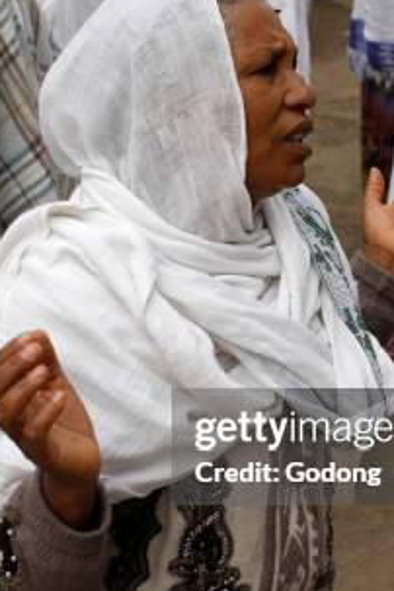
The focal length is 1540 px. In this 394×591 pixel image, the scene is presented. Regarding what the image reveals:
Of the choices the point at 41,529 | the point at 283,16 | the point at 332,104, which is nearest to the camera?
the point at 41,529

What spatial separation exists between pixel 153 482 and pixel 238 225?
33 cm

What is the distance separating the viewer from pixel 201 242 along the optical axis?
181 cm

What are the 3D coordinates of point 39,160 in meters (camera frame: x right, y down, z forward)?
(-0.31, -0.27, 3.05)

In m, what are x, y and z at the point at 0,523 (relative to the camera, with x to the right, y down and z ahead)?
(-0.21, 0.25, 1.69)

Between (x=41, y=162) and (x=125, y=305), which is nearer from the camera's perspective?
(x=125, y=305)

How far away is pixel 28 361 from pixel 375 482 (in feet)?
7.01

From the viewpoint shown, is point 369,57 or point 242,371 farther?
point 369,57

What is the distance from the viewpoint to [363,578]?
140 inches

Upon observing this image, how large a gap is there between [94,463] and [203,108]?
18.8 inches

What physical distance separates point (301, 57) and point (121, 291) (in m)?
3.40

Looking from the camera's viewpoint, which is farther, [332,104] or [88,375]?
[332,104]

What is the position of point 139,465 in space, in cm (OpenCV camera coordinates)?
(-6, 19, 175)

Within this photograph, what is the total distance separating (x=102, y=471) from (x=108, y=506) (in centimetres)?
8

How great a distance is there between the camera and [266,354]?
1.78m

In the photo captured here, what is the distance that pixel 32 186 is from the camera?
3.04 metres

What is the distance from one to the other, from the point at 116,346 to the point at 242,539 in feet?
0.97

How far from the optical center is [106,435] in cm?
173

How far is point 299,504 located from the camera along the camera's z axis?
1.90 m

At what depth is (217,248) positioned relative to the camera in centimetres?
182

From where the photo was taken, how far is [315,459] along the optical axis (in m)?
1.93

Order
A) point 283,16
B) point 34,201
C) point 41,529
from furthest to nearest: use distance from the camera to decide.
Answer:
point 283,16, point 34,201, point 41,529

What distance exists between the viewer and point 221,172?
1808 millimetres
